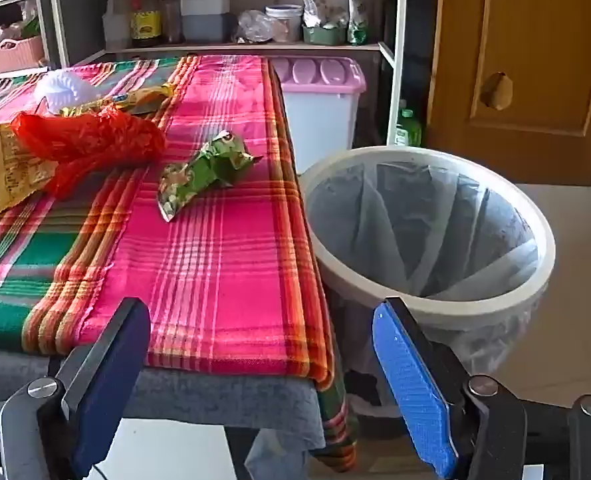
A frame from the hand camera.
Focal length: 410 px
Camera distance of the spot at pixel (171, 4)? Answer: 119.0 centimetres.
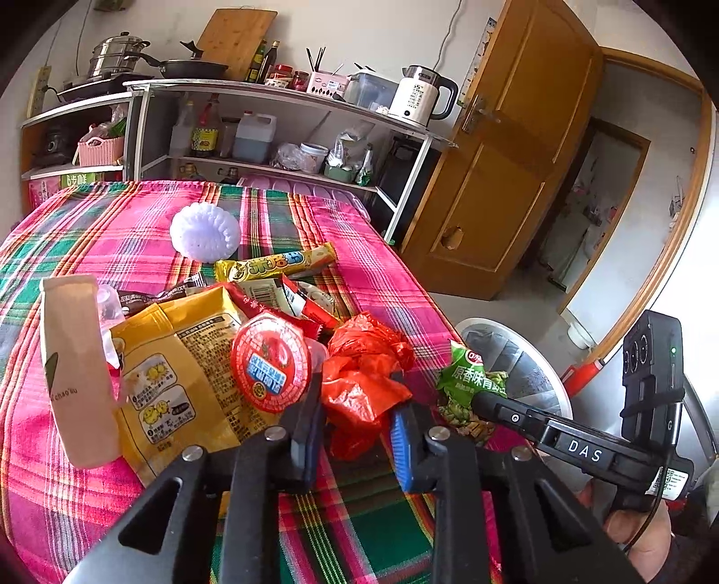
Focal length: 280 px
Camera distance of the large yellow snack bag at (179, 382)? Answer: 10.6 centimetres.
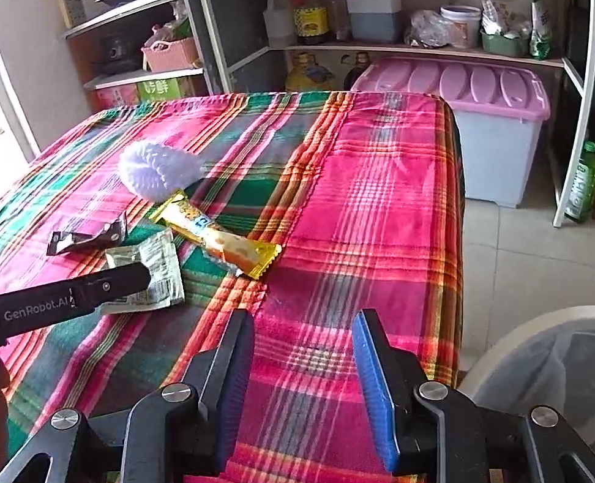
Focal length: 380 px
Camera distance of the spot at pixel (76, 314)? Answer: 15.0 centimetres.
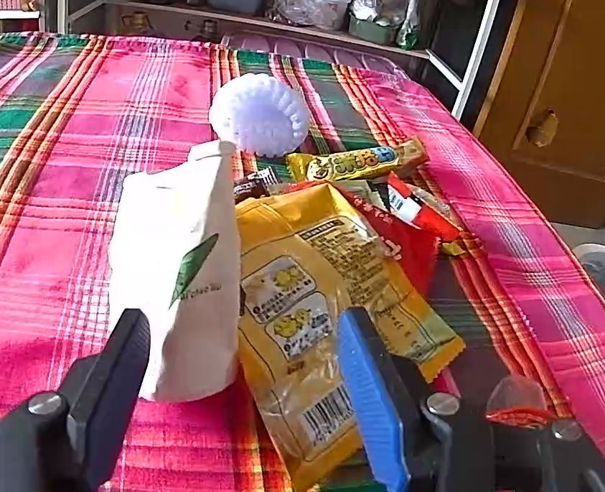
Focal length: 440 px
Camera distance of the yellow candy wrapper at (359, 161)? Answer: 29.0 centimetres.
